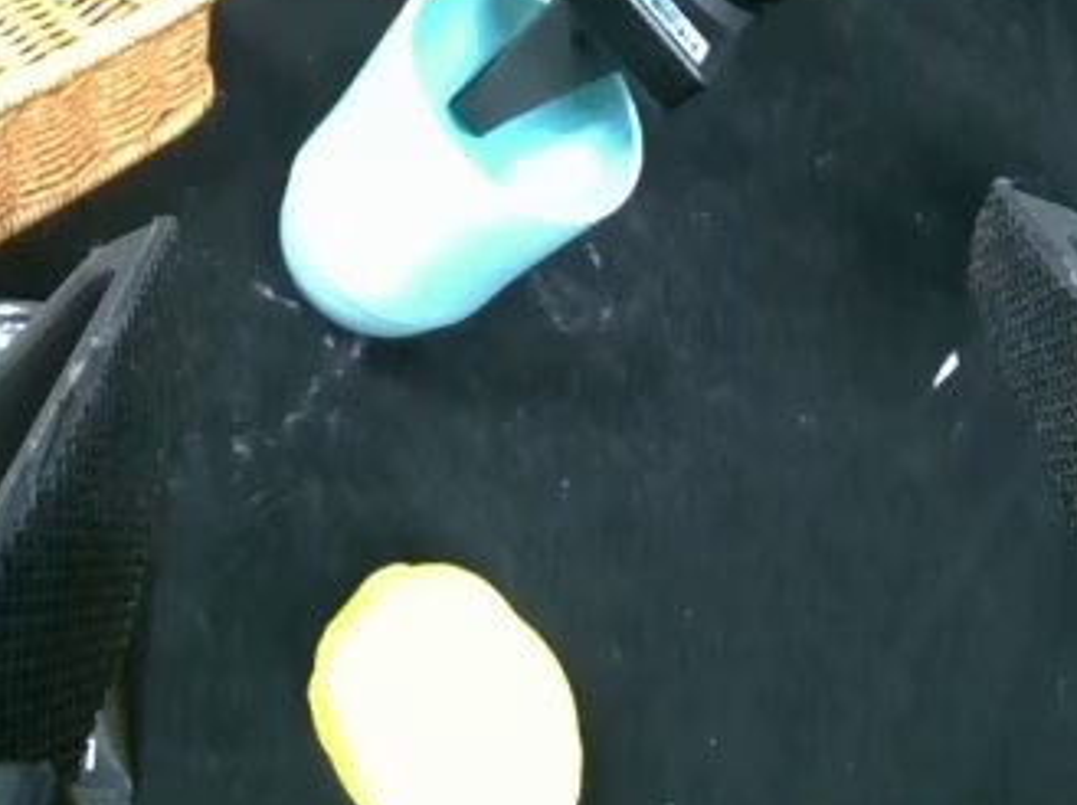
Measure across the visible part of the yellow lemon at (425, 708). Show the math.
Physical size ≈ 6.6 cm
Edges: (312, 708), (574, 708)
Size in the image = 574 - 312 = 262 px
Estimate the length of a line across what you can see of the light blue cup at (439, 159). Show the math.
Physical size ≈ 7.0 cm
Edges: (364, 68), (529, 267)
Size in the image = sqrt((529 - 364)^2 + (267 - 68)^2) = 259 px
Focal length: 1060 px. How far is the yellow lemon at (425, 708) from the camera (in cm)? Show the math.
Distance from the camera = focal length * physical size / size in the image = 1060 * 6.6 / 262 = 26.7 cm
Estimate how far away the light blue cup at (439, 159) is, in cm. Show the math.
Distance from the camera = focal length * physical size / size in the image = 1060 * 7.0 / 259 = 28.6 cm
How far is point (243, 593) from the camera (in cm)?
30.7
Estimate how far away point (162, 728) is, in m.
0.283
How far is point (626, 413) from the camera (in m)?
0.372
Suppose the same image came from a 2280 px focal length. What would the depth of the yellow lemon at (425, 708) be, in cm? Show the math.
Distance from the camera = focal length * physical size / size in the image = 2280 * 6.6 / 262 = 57.4 cm
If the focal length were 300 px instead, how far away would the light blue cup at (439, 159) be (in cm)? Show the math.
Distance from the camera = focal length * physical size / size in the image = 300 * 7.0 / 259 = 8.1 cm
